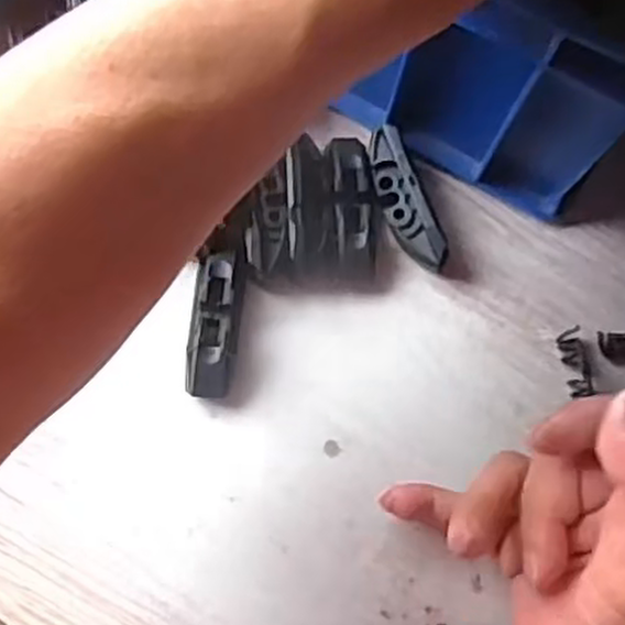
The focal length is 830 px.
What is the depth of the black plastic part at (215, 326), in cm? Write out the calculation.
Opposite edges: (225, 251), (204, 402)
Real span ~ 6.8 cm
Span in pixels = sqrt((225 - 204)**2 + (402 - 251)**2) = 152 px
Depth = focal length * real span / span in pixels = 830 * 6.8 / 152 = 37.1 cm
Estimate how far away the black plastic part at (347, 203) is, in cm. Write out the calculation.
Opposite edges: (344, 137), (360, 285)
Real span ~ 6.9 cm
Span in pixels = sqrt((360 - 344)**2 + (285 - 137)**2) = 149 px
Depth = focal length * real span / span in pixels = 830 * 6.9 / 149 = 38.4 cm
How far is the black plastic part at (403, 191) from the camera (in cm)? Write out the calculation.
Opposite edges: (377, 128), (439, 274)
Real span ~ 7.3 cm
Span in pixels = sqrt((439 - 377)**2 + (274 - 128)**2) = 159 px
Depth = focal length * real span / span in pixels = 830 * 7.3 / 159 = 38.1 cm
